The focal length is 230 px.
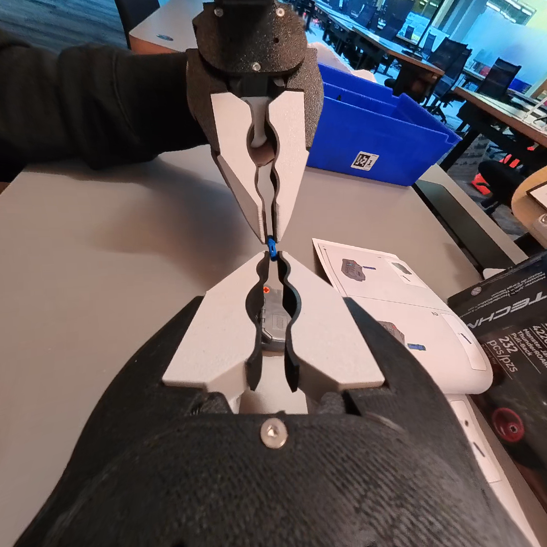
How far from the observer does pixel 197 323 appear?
0.082 meters

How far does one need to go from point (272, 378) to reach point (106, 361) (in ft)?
0.381

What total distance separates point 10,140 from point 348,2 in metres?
6.915

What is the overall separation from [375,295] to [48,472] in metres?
0.252

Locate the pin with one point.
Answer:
(270, 246)

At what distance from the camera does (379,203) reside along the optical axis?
1.292ft

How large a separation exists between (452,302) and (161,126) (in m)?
0.384

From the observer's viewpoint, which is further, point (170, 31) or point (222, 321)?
point (170, 31)

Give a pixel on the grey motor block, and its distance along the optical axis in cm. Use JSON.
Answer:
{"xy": [275, 322], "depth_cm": 18.3}

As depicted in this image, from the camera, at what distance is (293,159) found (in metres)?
0.156

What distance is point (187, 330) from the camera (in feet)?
0.259

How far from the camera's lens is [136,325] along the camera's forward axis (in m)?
0.173

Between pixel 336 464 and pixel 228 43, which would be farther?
pixel 228 43

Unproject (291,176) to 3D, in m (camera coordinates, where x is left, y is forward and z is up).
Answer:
(-0.012, 0.156, 0.066)

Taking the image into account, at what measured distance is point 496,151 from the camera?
11.726 ft

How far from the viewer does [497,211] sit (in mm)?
2528

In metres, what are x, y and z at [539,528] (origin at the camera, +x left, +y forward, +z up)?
(-0.192, 0.166, -0.184)

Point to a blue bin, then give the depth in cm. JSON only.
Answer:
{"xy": [370, 127], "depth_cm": 35.1}

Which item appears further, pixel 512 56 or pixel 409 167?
pixel 512 56

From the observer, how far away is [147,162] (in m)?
0.289
